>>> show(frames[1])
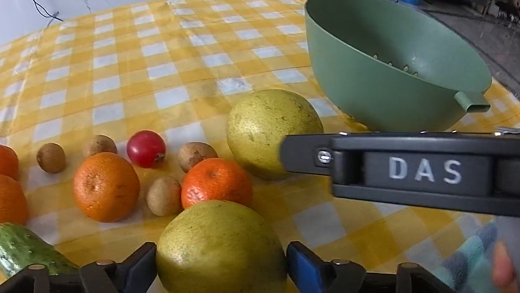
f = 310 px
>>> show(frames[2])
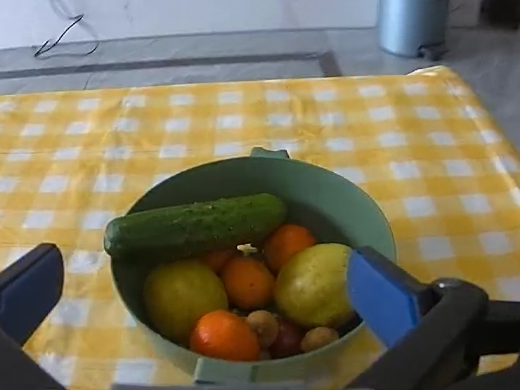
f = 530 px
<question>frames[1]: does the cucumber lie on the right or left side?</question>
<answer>left</answer>
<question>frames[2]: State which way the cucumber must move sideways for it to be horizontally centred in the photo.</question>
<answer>right</answer>
